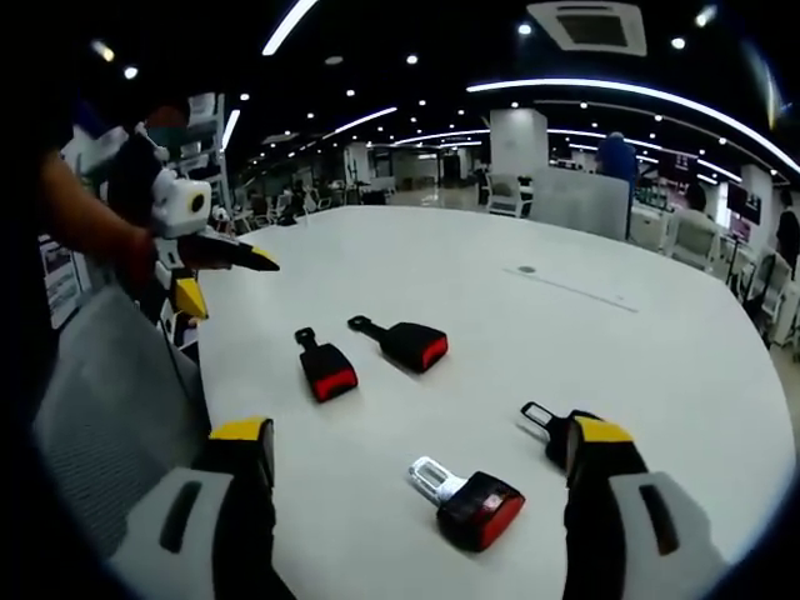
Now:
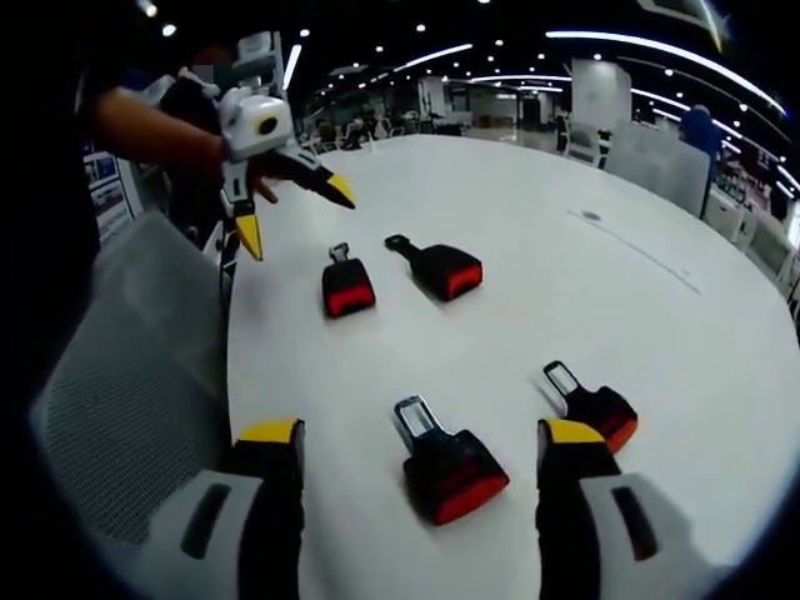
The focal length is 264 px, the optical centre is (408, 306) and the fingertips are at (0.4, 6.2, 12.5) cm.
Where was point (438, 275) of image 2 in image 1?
[409, 351]
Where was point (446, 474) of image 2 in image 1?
[475, 507]
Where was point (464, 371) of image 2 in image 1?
[455, 428]
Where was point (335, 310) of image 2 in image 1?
[323, 395]
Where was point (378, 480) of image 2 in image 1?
[416, 534]
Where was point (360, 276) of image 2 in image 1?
[340, 360]
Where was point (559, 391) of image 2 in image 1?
[539, 425]
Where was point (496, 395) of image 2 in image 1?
[488, 441]
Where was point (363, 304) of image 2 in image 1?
[347, 386]
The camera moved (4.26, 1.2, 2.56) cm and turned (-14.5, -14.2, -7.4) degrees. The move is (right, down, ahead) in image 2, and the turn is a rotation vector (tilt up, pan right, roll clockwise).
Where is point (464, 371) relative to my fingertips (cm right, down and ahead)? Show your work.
Match in image 1: (455, 428)
Lens distortion: small
Corrected for the turn = (455, 428) rotated by (14.5, 14.2, 7.4) degrees = (508, 368)
Parallax in x = 508 - 464 = 44 px
Pixels from centre = 508 - 408 = 100 px
Depth = (focal length * move right - pixels from centre * move ahead) / parallax = (264 * 4.26 - 100 * 2.56) / 44 = (1124.64 - 256) / 44 = 868.64 / 44 = 19.7 cm
Right of the camera: about 4.3 cm
Down from the camera: about 5.0 cm
From the fingertips = (right, down, depth) - fingertips = (4.3, 5.0, 19.7) - (0.4, 6.2, 12.5) = (3.9, -1.2, 7.2) cm
If I closed now, would that point be between the fingertips? no
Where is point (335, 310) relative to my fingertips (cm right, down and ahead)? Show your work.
Match in image 1: (323, 395)
Lens distortion: too large to triangulate
Depth: about 24.9 cm
Right of the camera = (x - centre x) * depth / focal length = (335 - 408) * 24.9 / 264 = -6.9 cm
Down from the camera = (y - centre y) * depth / focal length = (310 - 306) * 24.9 / 264 = 0.4 cm
From the fingertips = (right, down, depth) - fingertips = (-6.9, 0.4, 24.9) - (0.4, 6.2, 12.5) = (-7.3, -5.8, 12.4) cm
If I closed now, would that point be between the fingertips? no
